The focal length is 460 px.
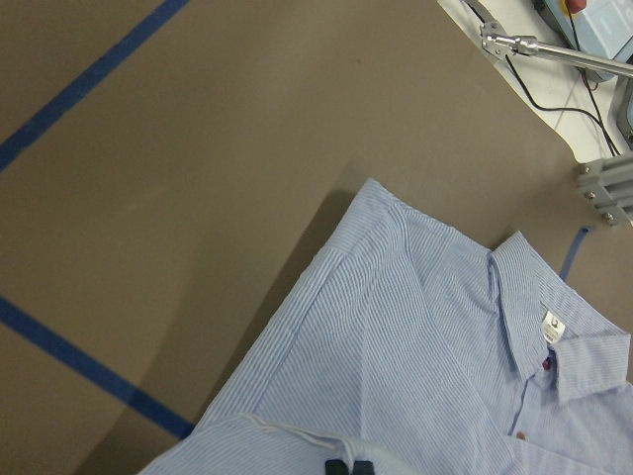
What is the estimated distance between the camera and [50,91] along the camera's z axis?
0.855ft

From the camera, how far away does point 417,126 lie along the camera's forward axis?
1.259 ft

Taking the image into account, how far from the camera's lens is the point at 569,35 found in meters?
0.65

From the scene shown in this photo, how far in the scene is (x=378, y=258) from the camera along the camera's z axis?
13.08 inches

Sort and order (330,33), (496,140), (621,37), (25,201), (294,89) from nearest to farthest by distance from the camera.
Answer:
1. (25,201)
2. (294,89)
3. (330,33)
4. (496,140)
5. (621,37)

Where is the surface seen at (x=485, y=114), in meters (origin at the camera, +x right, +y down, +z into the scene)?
(0.155, -0.116, 0.423)

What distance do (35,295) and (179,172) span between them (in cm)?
10.5

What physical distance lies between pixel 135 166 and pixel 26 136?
0.06m

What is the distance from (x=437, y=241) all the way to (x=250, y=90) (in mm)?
185

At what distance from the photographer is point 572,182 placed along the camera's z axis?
0.46 m

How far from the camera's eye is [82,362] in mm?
247

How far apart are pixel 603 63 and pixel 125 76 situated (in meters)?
0.64

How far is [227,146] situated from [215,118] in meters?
0.02

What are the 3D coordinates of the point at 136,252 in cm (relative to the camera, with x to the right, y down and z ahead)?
(-10.5, 0.7, 26.8)

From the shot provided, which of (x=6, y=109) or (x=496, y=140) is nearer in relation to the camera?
(x=6, y=109)

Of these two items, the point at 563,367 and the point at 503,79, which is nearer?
the point at 563,367

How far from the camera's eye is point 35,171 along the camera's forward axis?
0.25 m

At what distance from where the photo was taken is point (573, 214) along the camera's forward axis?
18.09 inches

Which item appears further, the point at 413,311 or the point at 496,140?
the point at 496,140

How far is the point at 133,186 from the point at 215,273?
0.07 meters

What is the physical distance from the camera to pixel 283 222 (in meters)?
0.32

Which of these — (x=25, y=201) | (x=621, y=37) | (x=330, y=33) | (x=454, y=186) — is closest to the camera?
(x=25, y=201)

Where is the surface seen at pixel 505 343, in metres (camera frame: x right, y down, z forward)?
(0.160, 0.088, 0.389)
